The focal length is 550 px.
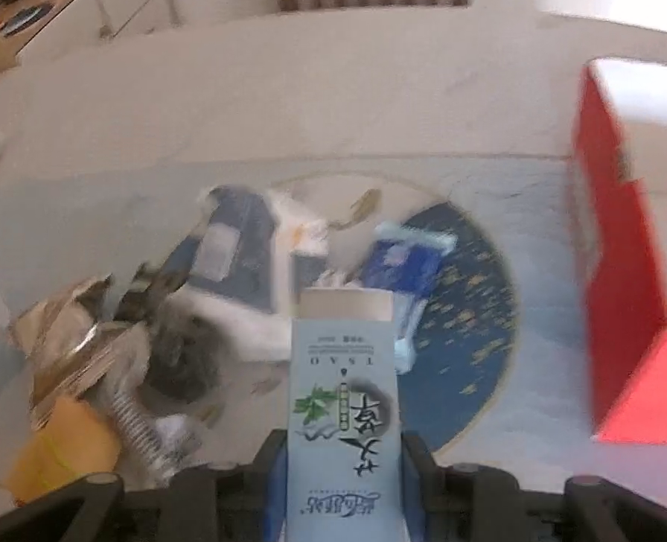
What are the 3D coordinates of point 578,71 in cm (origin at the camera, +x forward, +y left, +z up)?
(45.9, -22.6, 19.2)

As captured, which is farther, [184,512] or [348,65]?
[348,65]

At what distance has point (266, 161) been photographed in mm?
401

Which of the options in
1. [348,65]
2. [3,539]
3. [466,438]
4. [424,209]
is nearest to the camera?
[3,539]

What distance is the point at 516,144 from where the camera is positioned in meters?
0.388

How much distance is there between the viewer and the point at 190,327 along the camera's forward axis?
26.7cm

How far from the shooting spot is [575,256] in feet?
1.027

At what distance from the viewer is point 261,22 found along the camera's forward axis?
0.569 metres

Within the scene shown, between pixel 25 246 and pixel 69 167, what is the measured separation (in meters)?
0.091

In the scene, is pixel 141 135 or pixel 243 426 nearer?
pixel 243 426

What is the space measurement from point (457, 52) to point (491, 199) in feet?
0.688

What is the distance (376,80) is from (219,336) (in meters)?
0.294

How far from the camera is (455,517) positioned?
3.64 inches

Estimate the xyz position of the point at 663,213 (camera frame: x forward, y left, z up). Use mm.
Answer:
(349, -238, 47)

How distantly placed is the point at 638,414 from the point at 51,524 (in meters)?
0.230

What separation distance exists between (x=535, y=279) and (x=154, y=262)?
237mm

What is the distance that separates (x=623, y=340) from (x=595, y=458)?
0.062 meters

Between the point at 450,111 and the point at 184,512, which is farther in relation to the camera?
the point at 450,111

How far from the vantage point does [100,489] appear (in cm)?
8.2

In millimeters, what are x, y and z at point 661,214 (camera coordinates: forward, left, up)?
(348, -235, 45)

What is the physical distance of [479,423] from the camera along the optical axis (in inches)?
9.91

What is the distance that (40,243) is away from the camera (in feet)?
1.244

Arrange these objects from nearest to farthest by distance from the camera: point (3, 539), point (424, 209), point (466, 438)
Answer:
point (3, 539) < point (466, 438) < point (424, 209)
